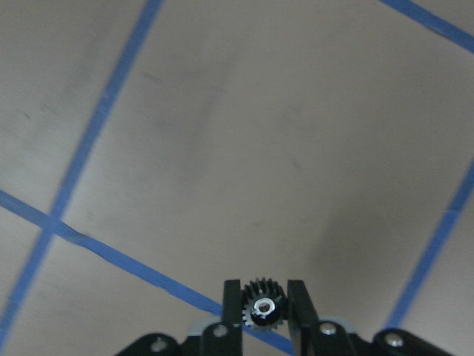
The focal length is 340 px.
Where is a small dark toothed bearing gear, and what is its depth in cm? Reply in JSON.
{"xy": [264, 296], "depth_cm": 14.3}
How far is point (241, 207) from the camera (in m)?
0.235
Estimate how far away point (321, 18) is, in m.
0.225
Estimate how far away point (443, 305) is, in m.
0.238
